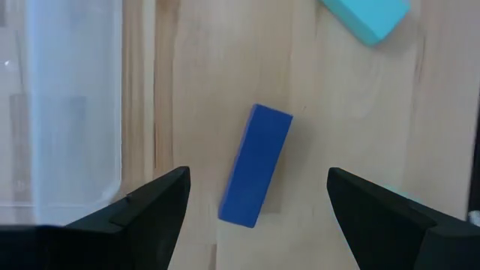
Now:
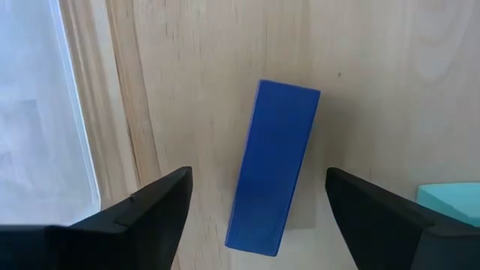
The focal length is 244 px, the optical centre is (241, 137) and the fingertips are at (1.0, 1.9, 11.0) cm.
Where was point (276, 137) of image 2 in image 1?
[262, 142]
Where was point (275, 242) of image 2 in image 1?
[253, 218]
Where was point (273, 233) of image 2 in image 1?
[252, 212]
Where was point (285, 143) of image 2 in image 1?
[268, 147]
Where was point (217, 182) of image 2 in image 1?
[214, 175]
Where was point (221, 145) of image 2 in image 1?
[221, 147]
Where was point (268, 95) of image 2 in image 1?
[259, 115]
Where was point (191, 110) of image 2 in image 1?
[203, 120]
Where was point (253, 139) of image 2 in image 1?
[247, 143]
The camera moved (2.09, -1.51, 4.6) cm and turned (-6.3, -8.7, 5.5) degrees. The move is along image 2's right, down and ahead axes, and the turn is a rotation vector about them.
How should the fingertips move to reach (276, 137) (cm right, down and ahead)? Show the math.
Same point in image 1: (262, 142)
Lens distortion: small
With the camera's turn undone = (262, 142) rotated by (6.3, 8.7, -5.5) degrees = (299, 111)
Shift in y = 111 - 137 = -26 px
Pixels from centre = 111 - 137 = -26 px
Depth = (focal length * move down - pixels from centre * move ahead) / shift = (244 * (-1.51) - (-26) * 4.6) / (-26) = (-368.44 - (-119.6)) / (-26) = -248.84 / (-26) = 9.6 cm
Right of the camera = (x - centre x) * depth / focal length = (276 - 241) * 9.6 / 244 = 1.4 cm
Down from the camera = (y - centre y) * depth / focal length = (137 - 137) * 9.6 / 244 = 0.0 cm
Offset = (right, down, depth) - fingertips = (1.4, 0.0, 9.6) - (1.0, 1.9, 11.0) = (0.4, -1.9, -1.4) cm
Between the fingers? no
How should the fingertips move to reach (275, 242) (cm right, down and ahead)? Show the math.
Same point in image 1: (253, 218)
Lens distortion: small
With the camera's turn undone = (253, 218) rotated by (6.3, 8.7, -5.5) degrees = (296, 187)
Shift in y = 187 - 242 = -55 px
Pixels from centre = 187 - 137 = 50 px
Depth = (focal length * move down - pixels from centre * move ahead) / shift = (244 * (-1.51) - 50 * 4.6) / (-55) = (-368.44 - 230) / (-55) = -598.44 / (-55) = 10.9 cm
Right of the camera = (x - centre x) * depth / focal length = (275 - 241) * 10.9 / 244 = 1.5 cm
Down from the camera = (y - centre y) * depth / focal length = (242 - 137) * 10.9 / 244 = 4.7 cm
Offset = (right, down, depth) - fingertips = (1.5, 4.7, 10.9) - (1.0, 1.9, 11.0) = (0.5, 2.8, -0.1) cm
Between the fingers? no
